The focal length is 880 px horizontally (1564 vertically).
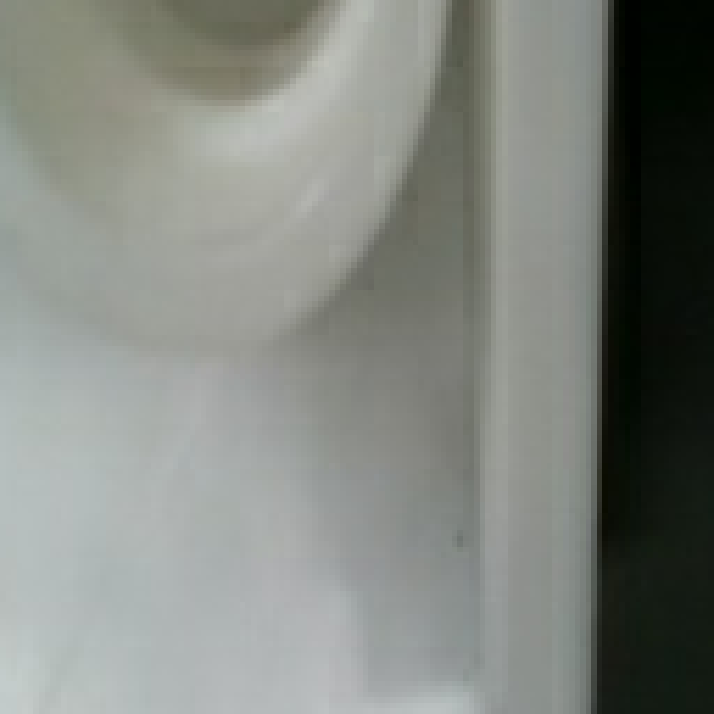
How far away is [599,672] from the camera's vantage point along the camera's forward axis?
98 mm

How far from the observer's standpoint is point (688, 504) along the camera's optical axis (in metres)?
0.093

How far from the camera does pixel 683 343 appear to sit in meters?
0.088

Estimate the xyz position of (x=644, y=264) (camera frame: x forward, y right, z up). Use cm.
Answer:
(8.7, 2.9, 0.5)

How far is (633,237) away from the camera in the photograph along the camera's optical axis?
8.6cm

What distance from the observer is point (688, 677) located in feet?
0.320

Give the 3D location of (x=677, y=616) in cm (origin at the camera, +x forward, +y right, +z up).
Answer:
(9.6, 3.6, -1.7)

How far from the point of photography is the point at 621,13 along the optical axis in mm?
81

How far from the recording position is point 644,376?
0.089 meters

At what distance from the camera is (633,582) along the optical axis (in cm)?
9.5

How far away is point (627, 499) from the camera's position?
93 millimetres

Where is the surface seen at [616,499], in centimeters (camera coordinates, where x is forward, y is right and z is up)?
(9.3, 2.8, -0.9)

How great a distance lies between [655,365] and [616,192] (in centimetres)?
1.2
